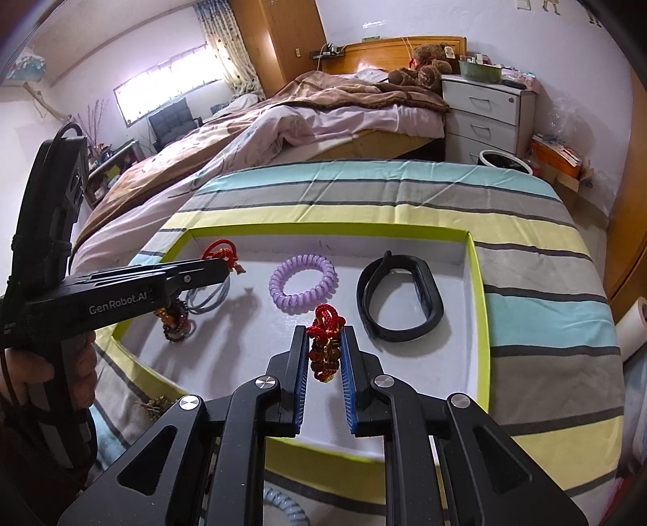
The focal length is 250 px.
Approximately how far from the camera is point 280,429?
6.2 cm

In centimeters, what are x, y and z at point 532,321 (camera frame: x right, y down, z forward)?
(15.1, 3.5, 12.7)

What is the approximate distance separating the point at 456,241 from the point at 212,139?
1.306 metres

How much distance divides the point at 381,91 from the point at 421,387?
1348 mm

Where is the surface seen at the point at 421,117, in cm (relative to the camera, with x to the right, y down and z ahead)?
(44.1, -67.6, 87.5)

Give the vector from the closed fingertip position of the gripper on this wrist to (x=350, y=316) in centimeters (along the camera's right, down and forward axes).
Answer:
(1.9, -0.6, 4.1)

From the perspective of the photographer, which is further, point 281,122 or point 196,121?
point 196,121

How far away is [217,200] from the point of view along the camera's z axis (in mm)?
363

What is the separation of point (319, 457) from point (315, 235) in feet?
0.539

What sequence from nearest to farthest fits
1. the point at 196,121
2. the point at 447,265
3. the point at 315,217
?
the point at 447,265 < the point at 315,217 < the point at 196,121

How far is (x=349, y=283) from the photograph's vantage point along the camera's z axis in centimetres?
18.8

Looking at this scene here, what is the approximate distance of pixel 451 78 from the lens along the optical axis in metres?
0.752

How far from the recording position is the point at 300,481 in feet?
0.337

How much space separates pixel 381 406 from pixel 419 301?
111mm

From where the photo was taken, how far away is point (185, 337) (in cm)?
18.6

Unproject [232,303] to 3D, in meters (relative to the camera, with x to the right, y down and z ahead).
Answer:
(-0.076, 0.027, 0.201)

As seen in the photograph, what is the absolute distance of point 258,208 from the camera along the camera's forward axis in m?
0.308

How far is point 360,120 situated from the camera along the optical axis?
2.666 feet

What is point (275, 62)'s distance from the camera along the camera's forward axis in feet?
5.458

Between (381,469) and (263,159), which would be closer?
(381,469)

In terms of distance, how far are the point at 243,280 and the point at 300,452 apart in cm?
15.1

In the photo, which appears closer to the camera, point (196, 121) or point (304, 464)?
point (304, 464)

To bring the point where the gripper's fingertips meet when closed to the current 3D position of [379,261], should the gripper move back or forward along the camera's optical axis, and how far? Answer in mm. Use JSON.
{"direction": "forward", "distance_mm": 46}

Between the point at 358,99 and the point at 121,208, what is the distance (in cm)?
101.0

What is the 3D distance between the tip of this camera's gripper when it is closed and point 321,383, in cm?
3.4

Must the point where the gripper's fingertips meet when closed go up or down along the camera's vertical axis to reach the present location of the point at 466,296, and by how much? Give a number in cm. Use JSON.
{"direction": "up", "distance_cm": 1.9}

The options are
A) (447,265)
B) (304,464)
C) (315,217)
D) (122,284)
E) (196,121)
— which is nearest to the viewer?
(122,284)
